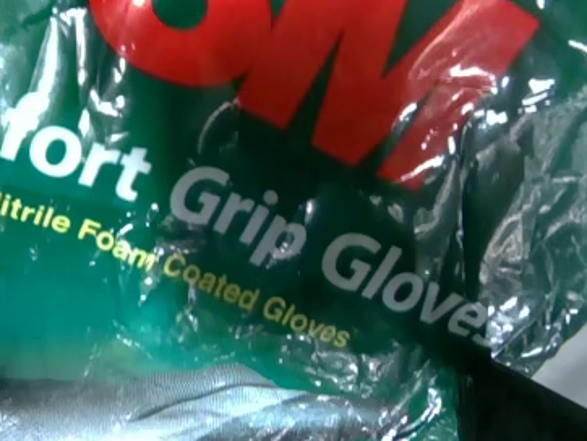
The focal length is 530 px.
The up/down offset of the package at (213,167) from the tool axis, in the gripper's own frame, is 4 centimetres up.
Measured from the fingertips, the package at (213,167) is 4 centimetres away.
